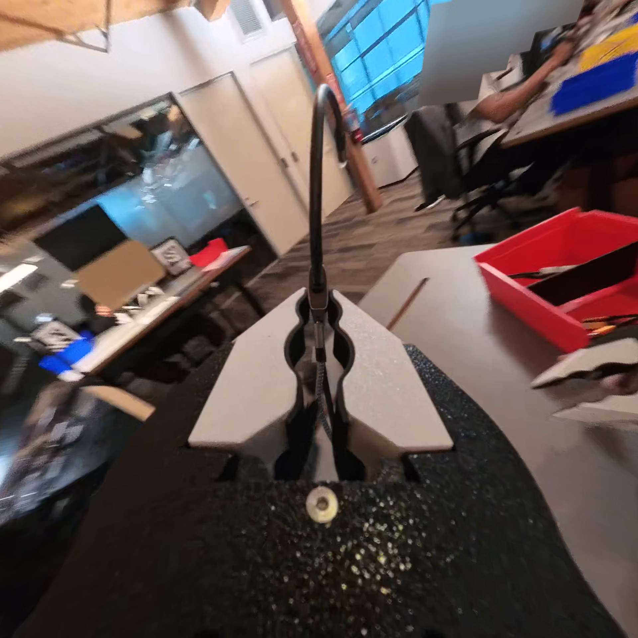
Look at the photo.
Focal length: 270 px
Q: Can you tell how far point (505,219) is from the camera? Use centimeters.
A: 209.7 centimeters.
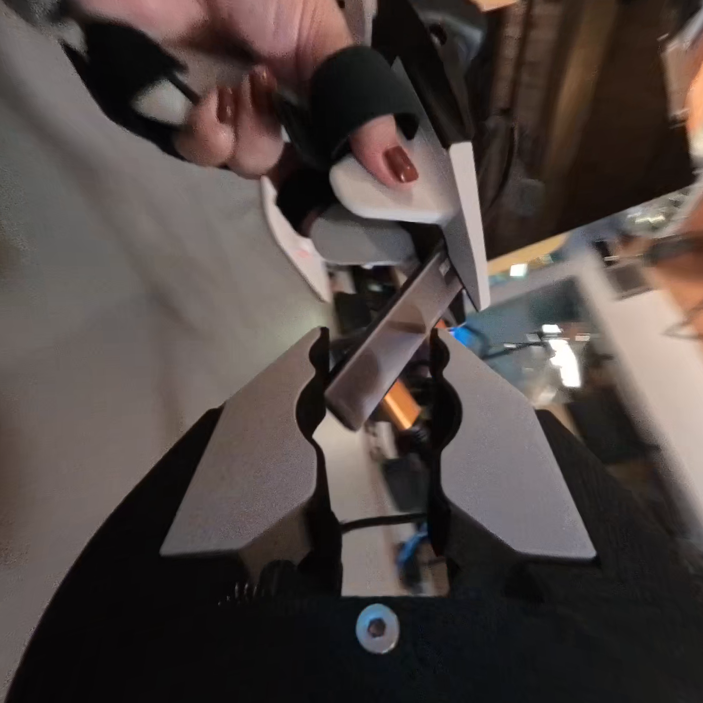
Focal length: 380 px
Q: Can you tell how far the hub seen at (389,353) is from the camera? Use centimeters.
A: 13.2 centimeters.
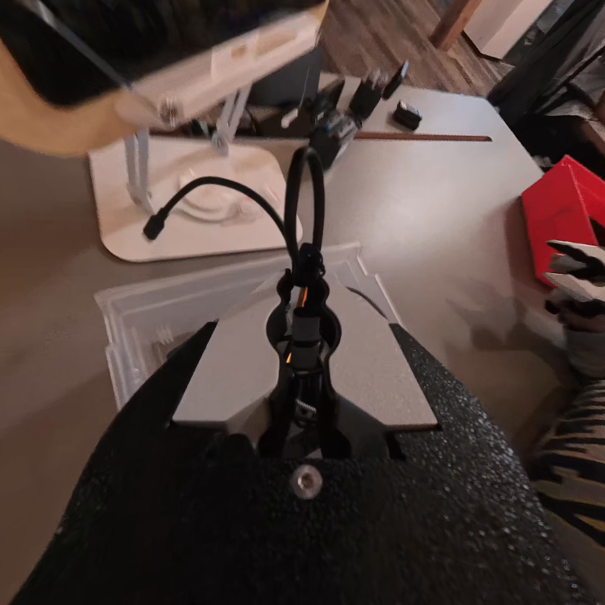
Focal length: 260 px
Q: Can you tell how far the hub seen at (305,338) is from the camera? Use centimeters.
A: 13.4 centimeters.
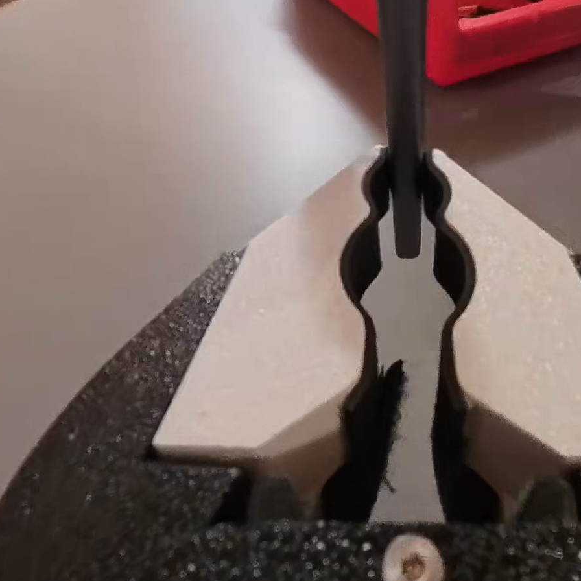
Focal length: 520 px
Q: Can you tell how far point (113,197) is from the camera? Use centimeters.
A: 29.8 centimeters.
